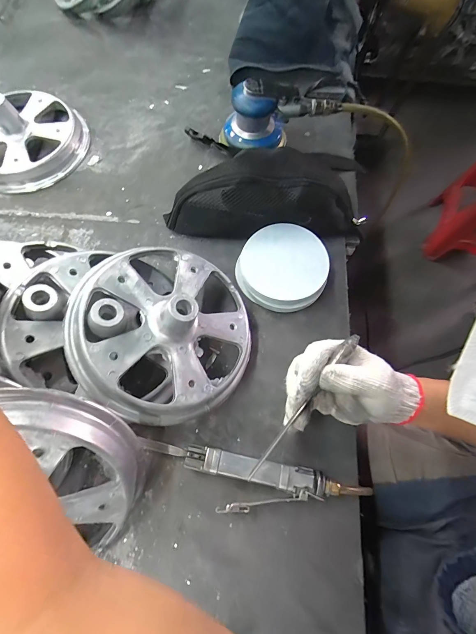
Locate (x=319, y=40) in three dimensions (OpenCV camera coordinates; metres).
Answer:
(0.135, -0.460, 0.489)

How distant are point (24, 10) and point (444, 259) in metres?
1.39

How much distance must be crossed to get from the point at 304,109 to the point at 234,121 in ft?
0.37

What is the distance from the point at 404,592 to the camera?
1.257 feet

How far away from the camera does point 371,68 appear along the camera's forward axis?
0.96 meters

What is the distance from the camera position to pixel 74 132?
51.0cm

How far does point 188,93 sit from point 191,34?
0.14 metres

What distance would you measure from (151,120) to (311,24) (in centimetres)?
30.4

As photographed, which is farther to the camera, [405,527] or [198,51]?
[198,51]

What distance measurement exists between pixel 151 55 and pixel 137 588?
0.80 metres

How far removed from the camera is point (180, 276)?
0.36 m

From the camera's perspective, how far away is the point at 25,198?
1.586 ft

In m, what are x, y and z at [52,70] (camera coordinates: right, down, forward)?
(-0.363, -0.483, 0.577)

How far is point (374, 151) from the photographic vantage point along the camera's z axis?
1187mm

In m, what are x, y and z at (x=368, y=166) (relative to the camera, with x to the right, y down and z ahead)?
(0.560, -0.648, 1.268)

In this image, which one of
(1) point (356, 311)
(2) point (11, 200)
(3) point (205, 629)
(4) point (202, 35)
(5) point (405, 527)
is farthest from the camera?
(1) point (356, 311)

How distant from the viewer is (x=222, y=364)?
0.39 m

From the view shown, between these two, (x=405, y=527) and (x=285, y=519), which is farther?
(x=405, y=527)

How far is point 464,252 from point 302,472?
113.8cm

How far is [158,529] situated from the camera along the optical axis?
0.32 m

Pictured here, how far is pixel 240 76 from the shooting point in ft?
1.74

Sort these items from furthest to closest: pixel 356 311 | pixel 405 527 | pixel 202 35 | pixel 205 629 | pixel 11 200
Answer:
pixel 356 311 → pixel 202 35 → pixel 11 200 → pixel 405 527 → pixel 205 629

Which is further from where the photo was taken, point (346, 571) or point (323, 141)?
point (323, 141)
